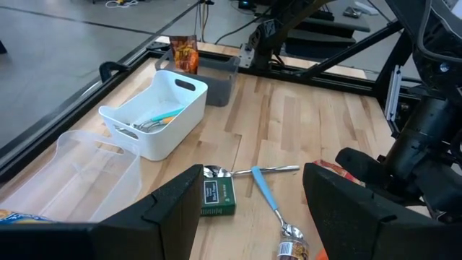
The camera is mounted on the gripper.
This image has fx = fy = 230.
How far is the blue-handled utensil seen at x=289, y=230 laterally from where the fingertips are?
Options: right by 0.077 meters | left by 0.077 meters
right by 0.077 meters
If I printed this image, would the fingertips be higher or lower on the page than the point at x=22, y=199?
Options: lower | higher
higher
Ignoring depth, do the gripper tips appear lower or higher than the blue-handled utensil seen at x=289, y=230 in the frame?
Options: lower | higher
higher
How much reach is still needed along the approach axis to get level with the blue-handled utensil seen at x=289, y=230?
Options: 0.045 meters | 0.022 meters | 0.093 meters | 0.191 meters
0.191 meters
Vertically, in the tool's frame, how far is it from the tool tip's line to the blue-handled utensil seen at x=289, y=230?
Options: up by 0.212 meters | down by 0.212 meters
down by 0.212 meters
